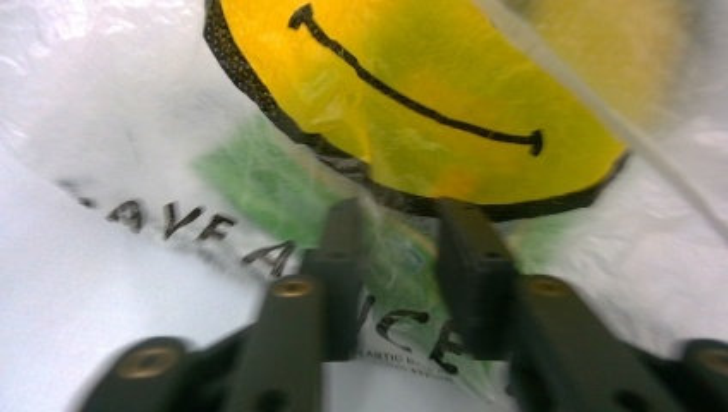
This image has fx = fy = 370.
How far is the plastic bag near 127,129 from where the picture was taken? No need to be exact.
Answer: It's about 12 cm away.
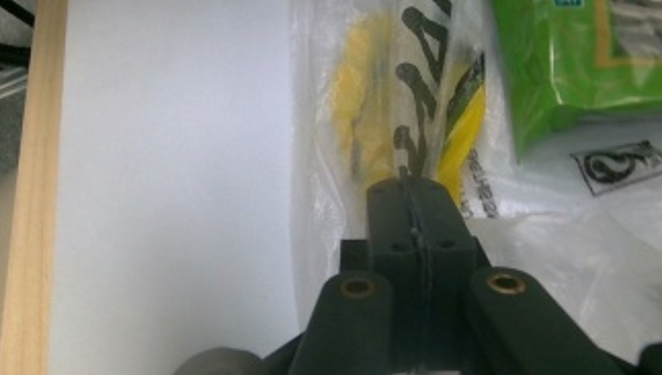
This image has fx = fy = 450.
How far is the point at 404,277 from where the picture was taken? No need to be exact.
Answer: It's about 8 cm away.
